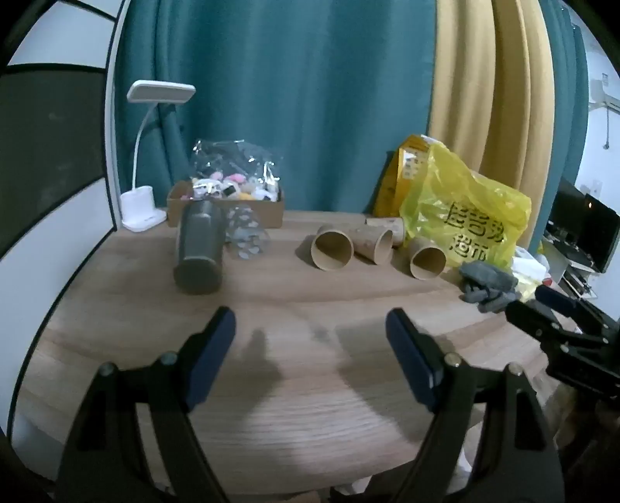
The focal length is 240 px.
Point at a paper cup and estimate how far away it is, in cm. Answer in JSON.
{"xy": [332, 247], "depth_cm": 43.4}
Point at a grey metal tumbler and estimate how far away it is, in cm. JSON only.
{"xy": [201, 236], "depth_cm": 30.5}
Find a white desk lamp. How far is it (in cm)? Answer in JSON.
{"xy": [140, 215], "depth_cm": 43.6}
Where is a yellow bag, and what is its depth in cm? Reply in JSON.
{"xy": [474, 217], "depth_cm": 44.3}
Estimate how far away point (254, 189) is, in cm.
50.3
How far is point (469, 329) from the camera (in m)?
0.30
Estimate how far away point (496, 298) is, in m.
0.32
